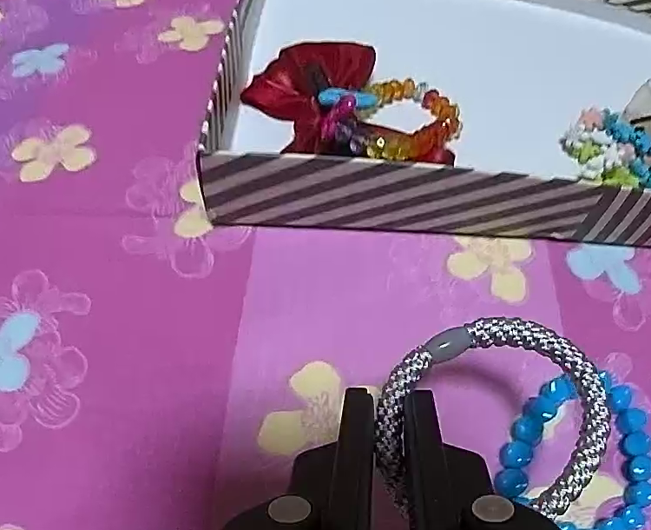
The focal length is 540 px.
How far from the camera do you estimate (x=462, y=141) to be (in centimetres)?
23.6

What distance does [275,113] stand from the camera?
0.232m

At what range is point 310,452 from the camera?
3.83 inches

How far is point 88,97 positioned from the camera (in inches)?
9.62

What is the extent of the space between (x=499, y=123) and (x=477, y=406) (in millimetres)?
146

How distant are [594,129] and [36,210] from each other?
0.252 metres

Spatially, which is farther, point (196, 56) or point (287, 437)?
point (196, 56)

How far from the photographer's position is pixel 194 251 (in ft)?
0.635

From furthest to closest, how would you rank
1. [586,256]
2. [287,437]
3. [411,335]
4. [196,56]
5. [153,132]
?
[196,56]
[153,132]
[586,256]
[411,335]
[287,437]

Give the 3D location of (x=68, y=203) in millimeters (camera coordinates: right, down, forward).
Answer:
(-108, -26, 204)

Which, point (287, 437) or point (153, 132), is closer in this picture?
point (287, 437)

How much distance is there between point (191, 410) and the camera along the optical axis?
159mm

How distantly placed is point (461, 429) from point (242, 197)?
10.8cm

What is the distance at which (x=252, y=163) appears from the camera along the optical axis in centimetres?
17.2

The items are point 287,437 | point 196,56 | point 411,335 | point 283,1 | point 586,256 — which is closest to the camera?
point 287,437

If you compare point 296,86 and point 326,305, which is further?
point 296,86

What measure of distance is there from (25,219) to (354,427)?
0.559 feet

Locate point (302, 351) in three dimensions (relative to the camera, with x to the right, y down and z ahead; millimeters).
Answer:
(-8, 28, 173)

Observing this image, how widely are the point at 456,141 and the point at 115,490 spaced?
0.649 ft

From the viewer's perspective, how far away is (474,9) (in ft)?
1.032

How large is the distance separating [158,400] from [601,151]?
0.212 meters

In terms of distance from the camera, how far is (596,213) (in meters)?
0.188

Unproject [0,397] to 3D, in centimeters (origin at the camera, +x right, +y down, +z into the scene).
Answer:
(-11.2, 4.3, 15.5)
